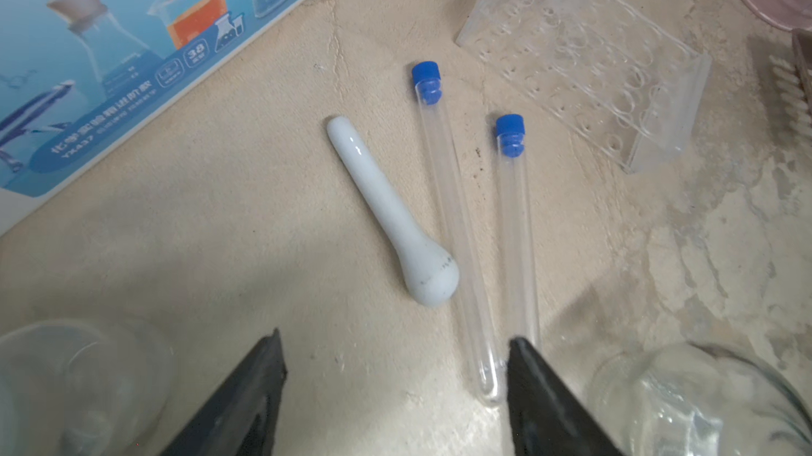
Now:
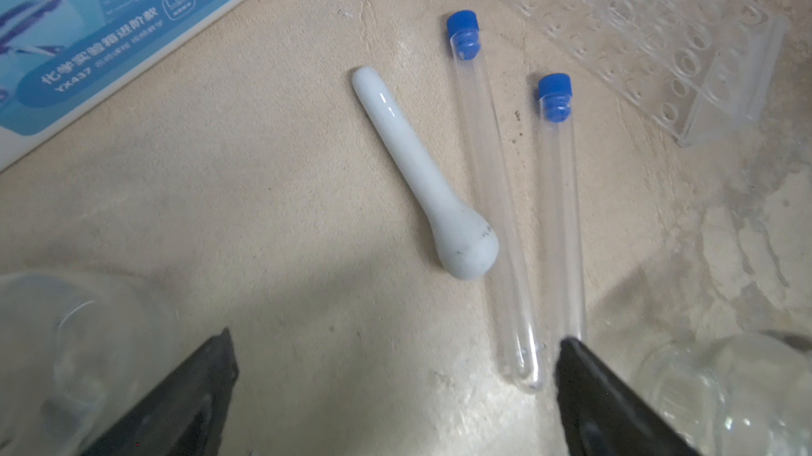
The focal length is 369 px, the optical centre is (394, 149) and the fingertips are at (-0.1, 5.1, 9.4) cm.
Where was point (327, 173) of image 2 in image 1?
[306, 214]
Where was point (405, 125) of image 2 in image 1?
[375, 168]
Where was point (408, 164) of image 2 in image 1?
[378, 204]
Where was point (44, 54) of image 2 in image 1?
[54, 130]
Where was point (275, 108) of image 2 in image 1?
[258, 156]
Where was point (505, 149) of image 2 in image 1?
[466, 184]
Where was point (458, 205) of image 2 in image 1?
[422, 240]
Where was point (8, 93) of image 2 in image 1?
[23, 164]
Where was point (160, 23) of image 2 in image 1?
[154, 92]
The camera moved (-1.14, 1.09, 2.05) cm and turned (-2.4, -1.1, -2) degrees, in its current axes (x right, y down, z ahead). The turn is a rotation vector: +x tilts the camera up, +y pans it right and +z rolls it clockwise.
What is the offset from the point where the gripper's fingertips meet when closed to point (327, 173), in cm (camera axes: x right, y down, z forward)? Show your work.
Match in image 1: (306, 214)
Lens distortion: small, but non-square pixels can throw off triangulation
Depth ≈ 16.2 cm
Right of the camera = (x − centre x) × depth / focal length = (327 − 394) × 16.2 / 369 = -2.9 cm
Down from the camera = (y − centre y) × depth / focal length = (173 − 149) × 16.2 / 369 = 1.1 cm
Offset = (right, down, depth) − fingertips = (-2.9, 1.1, 16.2) − (-0.1, 5.1, 9.4) = (-2.8, -4.0, 6.8) cm
Would closing now pinch that exact spot? no
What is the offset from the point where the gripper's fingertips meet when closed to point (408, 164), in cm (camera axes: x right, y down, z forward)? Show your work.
Match in image 1: (378, 204)
Lens distortion: small
Corrected for the turn = (378, 204) rotated by (2.4, 1.1, 2) degrees = (384, 188)
Shift in x = 384 − 408 = -24 px
Pixels from centre = 384 − 394 = -10 px
Depth = (focal length × move right − pixels from centre × move ahead) / shift = (369 × (-1.14) − (-10) × 2.05) / (-24) = (-420.66 − (-20.5)) / (-24) = -400.16 / (-24) = 16.7 cm
Right of the camera = (x − centre x) × depth / focal length = (408 − 394) × 16.7 / 369 = 0.6 cm
Down from the camera = (y − centre y) × depth / focal length = (164 − 149) × 16.7 / 369 = 0.7 cm
Offset = (right, down, depth) − fingertips = (0.6, 0.7, 16.7) − (-0.1, 5.1, 9.4) = (0.7, -4.4, 7.3) cm
Would closing now pinch that exact spot? no
